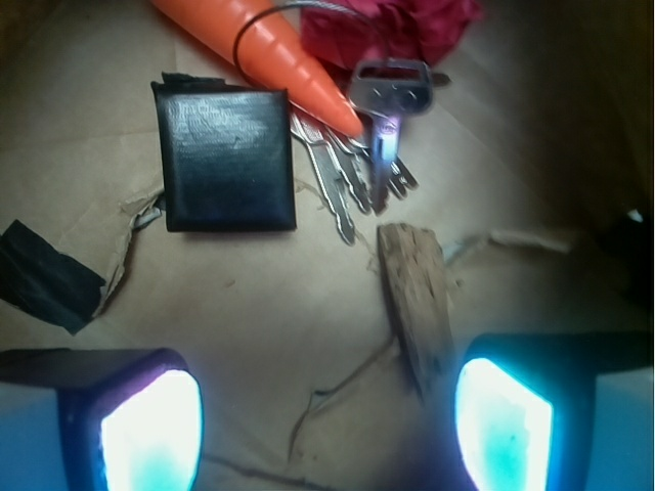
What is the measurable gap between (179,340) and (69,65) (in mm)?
117

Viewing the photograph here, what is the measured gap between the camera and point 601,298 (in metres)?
0.143

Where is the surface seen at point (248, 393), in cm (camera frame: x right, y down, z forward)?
(-2.5, 5.8, 13.5)

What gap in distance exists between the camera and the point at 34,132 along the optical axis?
0.123 metres

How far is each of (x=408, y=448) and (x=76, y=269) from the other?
0.154 m

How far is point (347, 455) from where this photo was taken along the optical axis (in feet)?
0.454

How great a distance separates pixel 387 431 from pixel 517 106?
14.9 cm

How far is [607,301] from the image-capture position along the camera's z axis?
0.143 metres

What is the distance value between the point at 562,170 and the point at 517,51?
54mm

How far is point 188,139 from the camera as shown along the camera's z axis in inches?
3.95

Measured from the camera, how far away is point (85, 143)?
0.125 meters

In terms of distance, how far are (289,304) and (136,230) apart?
6.6 centimetres

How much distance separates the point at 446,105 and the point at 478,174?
0.104 feet

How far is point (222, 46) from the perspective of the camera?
0.112 metres

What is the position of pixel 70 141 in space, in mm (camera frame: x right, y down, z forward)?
(-94, -42, 125)

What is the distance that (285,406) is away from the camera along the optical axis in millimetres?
136

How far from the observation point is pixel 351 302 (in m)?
0.138

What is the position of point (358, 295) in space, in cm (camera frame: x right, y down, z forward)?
(1.9, 1.8, 13.8)
